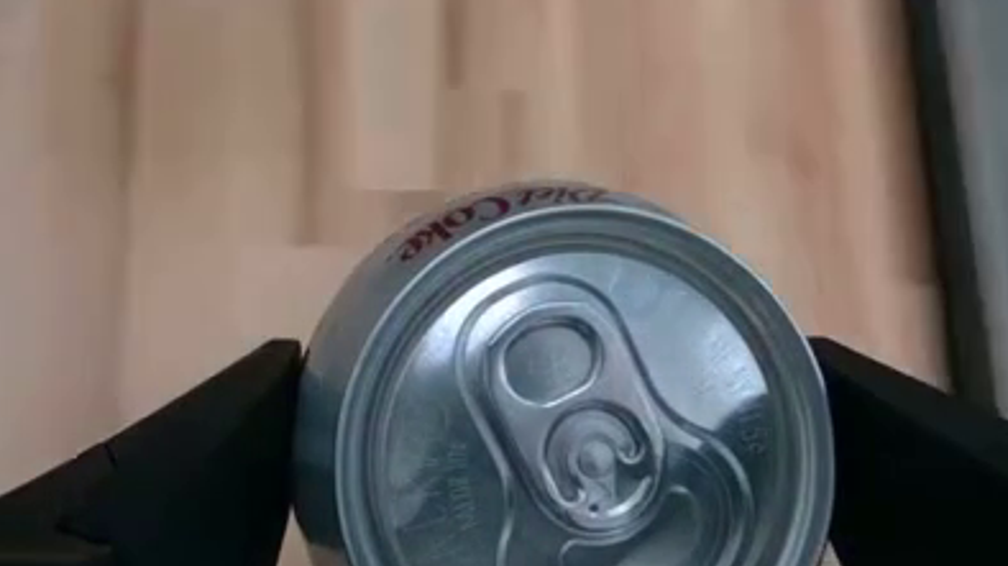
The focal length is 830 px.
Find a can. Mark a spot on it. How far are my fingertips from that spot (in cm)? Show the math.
Where the fingertips would meet: pixel (558, 370), depth ≈ 10.9 cm
Can: pixel (564, 441), depth ≈ 8.6 cm
Forward = object depth − fingertip depth = 8.6 − 10.9 = -2.3 cm
Right of the fingertips ≈ -0.2 cm
Down from the fingertips ≈ 0.3 cm
Distance = √(forward² + right² + down²) = √((-2.3)² + (-0.2)² + 0.3²) = 2.3 cm
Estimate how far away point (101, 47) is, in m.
0.365
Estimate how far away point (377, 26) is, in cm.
39.1
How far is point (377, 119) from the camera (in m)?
0.383
